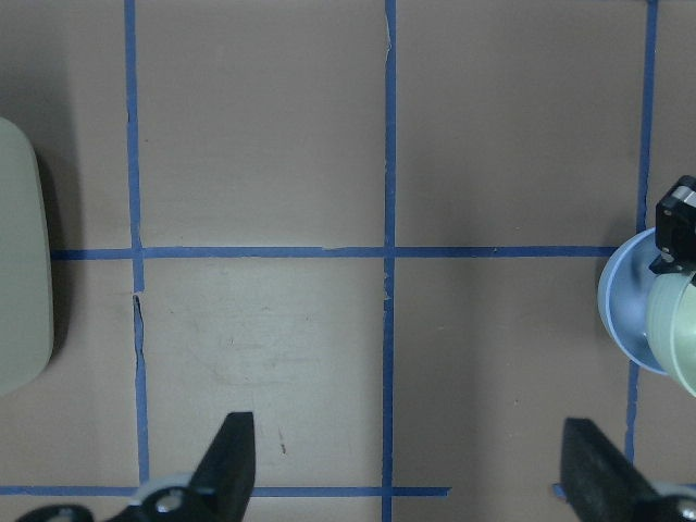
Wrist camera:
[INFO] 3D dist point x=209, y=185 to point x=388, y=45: 21 cm.
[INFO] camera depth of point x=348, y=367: 49 cm.
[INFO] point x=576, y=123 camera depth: 47 cm.
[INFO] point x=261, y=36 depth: 46 cm.
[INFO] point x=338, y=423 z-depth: 50 cm.
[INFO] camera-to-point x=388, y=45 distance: 47 cm.
